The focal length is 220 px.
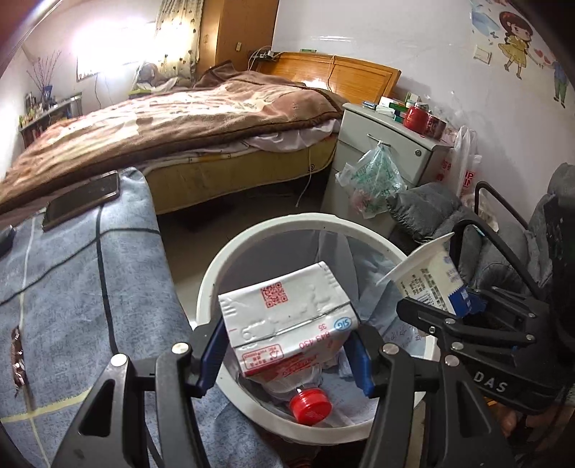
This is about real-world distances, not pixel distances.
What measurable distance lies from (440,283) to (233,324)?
0.436 feet

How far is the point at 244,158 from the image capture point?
69.7 centimetres

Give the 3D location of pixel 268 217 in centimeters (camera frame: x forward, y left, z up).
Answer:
(102.5, 7.5, 14.5)

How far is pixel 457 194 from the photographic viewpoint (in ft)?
2.262

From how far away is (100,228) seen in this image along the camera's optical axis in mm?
194

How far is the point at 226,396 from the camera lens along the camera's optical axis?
13.3cm

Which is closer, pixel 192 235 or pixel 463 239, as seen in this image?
pixel 463 239

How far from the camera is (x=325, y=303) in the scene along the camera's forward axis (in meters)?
0.088

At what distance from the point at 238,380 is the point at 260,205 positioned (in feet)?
3.249

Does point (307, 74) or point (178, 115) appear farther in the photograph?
point (307, 74)

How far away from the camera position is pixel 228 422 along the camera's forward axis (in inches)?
4.61

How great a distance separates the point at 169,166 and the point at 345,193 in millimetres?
698

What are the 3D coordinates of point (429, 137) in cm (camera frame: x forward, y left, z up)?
(57.9, -50.5, 38.7)

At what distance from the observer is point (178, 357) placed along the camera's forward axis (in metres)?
0.067

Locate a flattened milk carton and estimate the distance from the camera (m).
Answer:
[288,313], 0.085 m

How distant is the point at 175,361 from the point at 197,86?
211.6 cm

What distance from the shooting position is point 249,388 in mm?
157

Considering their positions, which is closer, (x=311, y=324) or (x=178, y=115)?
(x=311, y=324)
